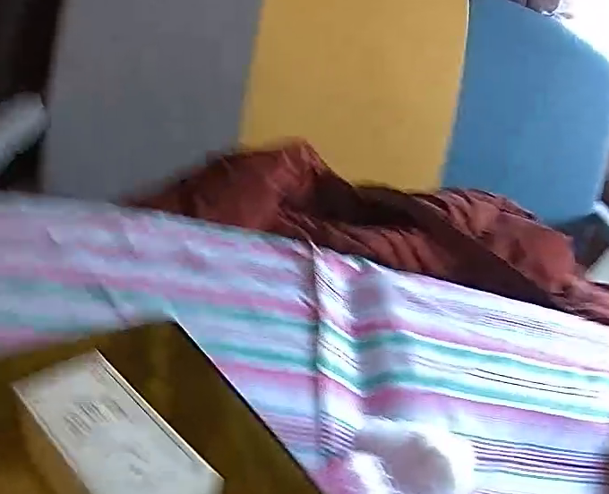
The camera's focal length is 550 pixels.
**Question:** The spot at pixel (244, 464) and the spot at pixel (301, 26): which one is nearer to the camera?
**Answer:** spot at pixel (244, 464)

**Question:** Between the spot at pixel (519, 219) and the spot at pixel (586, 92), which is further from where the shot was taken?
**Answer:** spot at pixel (586, 92)

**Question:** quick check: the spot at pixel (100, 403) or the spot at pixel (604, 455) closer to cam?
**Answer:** spot at pixel (100, 403)

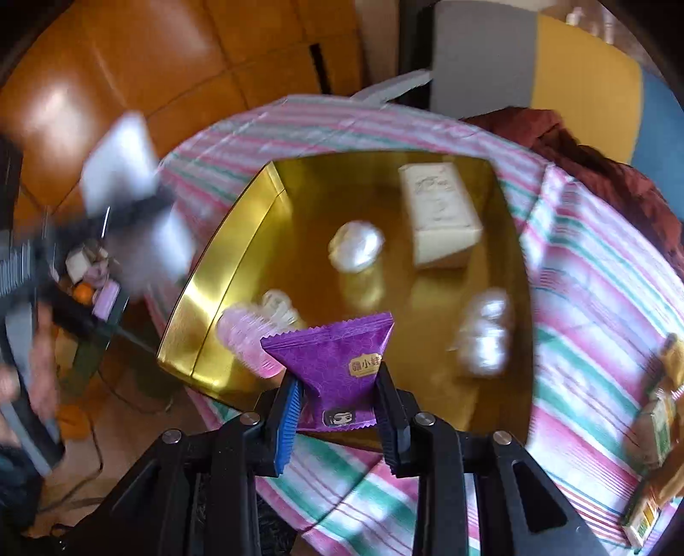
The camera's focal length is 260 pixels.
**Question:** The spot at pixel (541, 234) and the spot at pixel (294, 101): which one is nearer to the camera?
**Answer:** spot at pixel (541, 234)

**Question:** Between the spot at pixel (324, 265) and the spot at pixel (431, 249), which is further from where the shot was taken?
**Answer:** spot at pixel (324, 265)

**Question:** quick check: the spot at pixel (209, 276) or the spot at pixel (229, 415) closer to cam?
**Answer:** spot at pixel (229, 415)

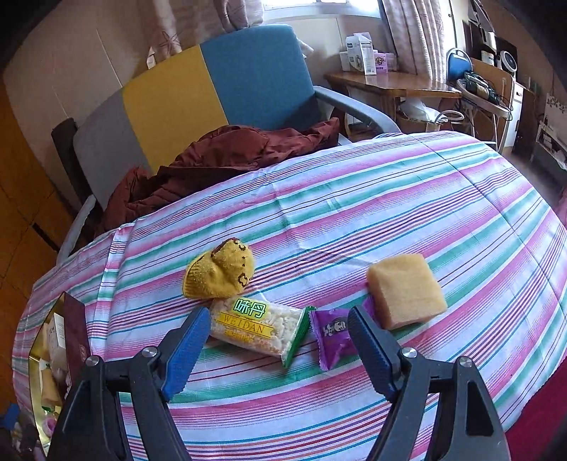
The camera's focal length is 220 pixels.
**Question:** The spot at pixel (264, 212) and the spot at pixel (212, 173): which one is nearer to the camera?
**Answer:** spot at pixel (264, 212)

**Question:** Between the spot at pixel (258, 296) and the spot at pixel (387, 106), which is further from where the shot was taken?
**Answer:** spot at pixel (387, 106)

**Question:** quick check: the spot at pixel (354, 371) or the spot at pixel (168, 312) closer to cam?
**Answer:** spot at pixel (354, 371)

